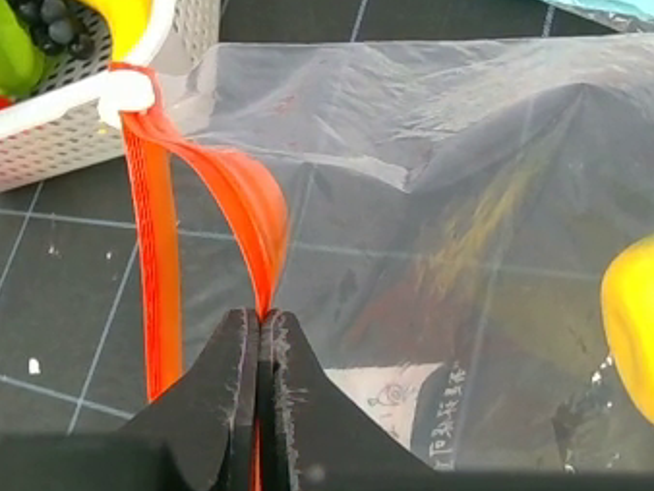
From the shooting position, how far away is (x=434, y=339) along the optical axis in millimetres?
340

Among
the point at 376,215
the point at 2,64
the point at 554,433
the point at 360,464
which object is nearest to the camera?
the point at 360,464

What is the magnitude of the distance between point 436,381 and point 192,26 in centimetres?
23.4

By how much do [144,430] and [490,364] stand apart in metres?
0.27

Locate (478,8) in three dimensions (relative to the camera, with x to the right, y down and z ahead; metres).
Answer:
(0.080, -0.126, 0.408)

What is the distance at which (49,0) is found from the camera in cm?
50.9

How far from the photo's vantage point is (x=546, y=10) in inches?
15.34

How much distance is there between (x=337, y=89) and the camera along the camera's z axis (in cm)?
41.2

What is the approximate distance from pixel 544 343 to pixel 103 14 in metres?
0.35

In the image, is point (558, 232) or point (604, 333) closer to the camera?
point (604, 333)

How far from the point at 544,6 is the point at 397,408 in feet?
0.71

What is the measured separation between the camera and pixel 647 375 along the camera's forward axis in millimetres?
301

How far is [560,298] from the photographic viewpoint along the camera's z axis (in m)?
0.34

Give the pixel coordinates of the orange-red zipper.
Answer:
[151,236]

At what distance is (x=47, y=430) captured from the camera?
1.379 ft

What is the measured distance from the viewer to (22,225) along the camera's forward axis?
19.54 inches

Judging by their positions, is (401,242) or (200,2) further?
(200,2)

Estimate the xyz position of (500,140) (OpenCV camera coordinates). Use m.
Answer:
(0.083, -0.051, 0.370)
